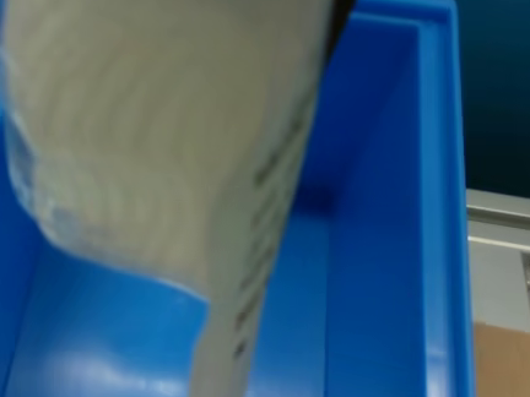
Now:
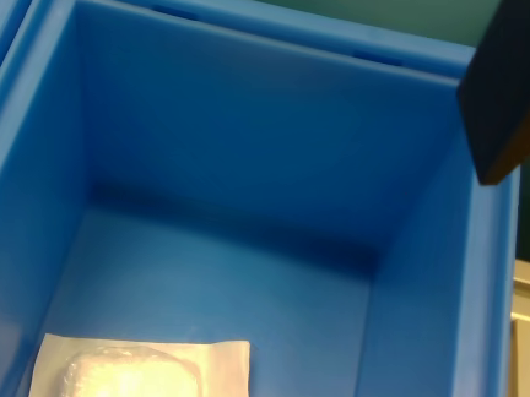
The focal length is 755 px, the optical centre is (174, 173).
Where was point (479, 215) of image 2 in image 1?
[430, 138]
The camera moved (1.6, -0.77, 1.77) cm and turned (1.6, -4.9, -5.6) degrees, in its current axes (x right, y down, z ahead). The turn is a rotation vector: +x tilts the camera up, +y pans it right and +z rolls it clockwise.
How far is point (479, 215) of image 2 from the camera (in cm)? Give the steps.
Match in image 1: (430, 138)
Lens distortion: small
Corrected for the turn = (430, 138) rotated by (-1.6, 4.9, 5.6) degrees = (505, 187)
Parallax in y = 187 − 215 = -28 px
Pixels from centre = 187 − 173 = 14 px
Depth = (focal length × move down − pixels from centre × move ahead) / parallax = (755 × (-0.77) − 14 × 1.77) / (-28) = (-581.35 − 24.78) / (-28) = -606.13 / (-28) = 21.6 cm
